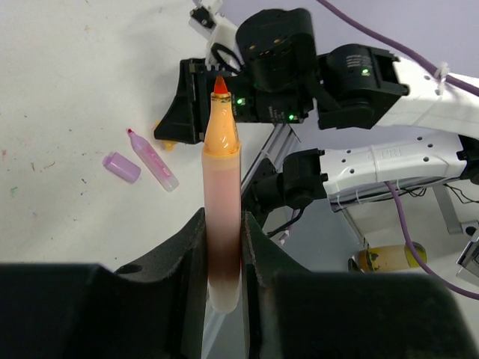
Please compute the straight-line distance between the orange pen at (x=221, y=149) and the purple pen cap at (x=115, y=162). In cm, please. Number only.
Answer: 29.8
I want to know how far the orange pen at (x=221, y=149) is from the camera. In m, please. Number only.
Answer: 0.103
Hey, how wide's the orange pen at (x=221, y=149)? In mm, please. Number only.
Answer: 14
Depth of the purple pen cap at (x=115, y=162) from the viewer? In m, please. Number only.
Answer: 0.362
